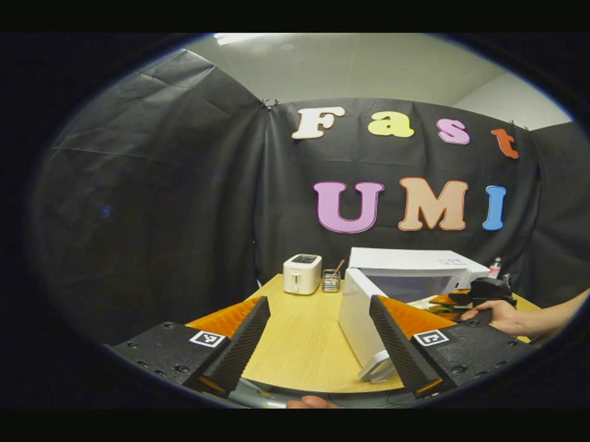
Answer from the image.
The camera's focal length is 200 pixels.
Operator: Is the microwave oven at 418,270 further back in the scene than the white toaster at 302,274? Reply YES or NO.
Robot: NO.
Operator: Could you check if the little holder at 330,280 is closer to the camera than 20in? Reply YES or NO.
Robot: NO.
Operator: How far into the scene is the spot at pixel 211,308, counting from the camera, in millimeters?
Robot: 709mm.
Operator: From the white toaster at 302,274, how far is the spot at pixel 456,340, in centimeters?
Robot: 65.6cm.
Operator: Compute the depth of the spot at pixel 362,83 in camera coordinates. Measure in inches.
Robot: 39.4in.
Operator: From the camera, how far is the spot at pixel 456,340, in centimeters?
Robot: 5.1cm.
